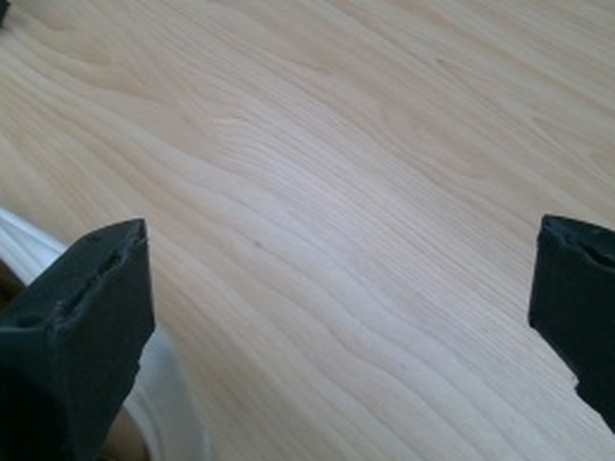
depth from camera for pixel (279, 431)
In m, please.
Approximately 0.215 m.
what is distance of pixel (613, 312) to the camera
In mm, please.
Approximately 76 mm.
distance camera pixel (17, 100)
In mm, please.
Approximately 323 mm.
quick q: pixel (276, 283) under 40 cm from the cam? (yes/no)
Yes.
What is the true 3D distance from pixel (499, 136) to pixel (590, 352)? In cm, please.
Approximately 24.7 cm.
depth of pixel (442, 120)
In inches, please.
Approximately 12.4 in.
